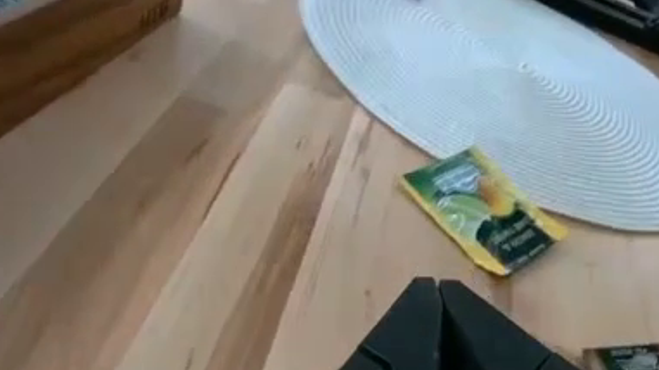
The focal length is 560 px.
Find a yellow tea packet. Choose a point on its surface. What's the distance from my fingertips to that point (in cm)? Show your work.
Where the fingertips would meet: at (446, 310), depth ≈ 11.0 cm
Yellow tea packet: at (500, 227), depth ≈ 29.4 cm
Forward = object depth − fingertip depth = 29.4 − 11.0 = 18.4 cm
Right of the fingertips ≈ 4.5 cm
Down from the fingertips ≈ -1.1 cm
Total distance = √(forward² + right² + down²) = √(18.4² + 4.5² + (-1.1)²) = 19.0 cm
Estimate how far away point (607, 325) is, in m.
0.275
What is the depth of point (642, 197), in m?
0.377
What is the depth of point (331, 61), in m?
0.365
